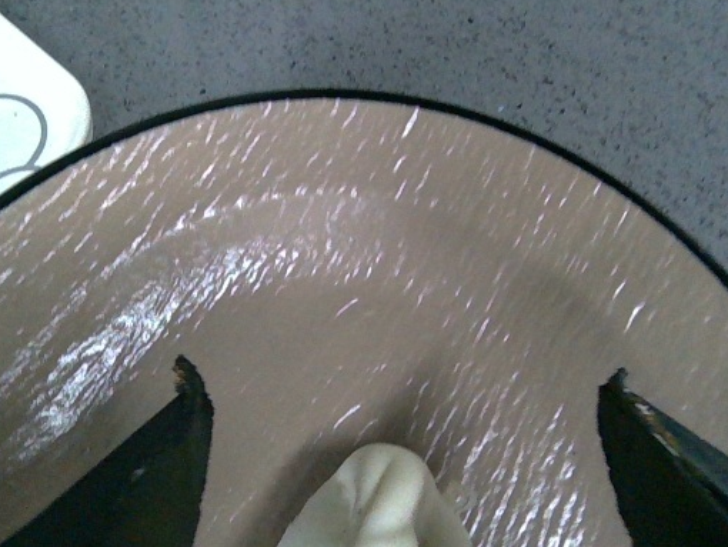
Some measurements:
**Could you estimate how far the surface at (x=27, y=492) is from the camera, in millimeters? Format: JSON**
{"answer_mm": 120}

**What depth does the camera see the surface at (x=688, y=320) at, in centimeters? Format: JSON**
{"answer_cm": 13.9}

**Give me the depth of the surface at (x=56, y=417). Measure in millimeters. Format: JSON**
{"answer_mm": 127}

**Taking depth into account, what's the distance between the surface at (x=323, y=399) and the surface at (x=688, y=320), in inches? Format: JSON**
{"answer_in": 3.6}

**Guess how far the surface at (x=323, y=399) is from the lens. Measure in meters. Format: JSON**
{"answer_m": 0.141}

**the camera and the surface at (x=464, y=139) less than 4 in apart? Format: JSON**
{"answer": false}

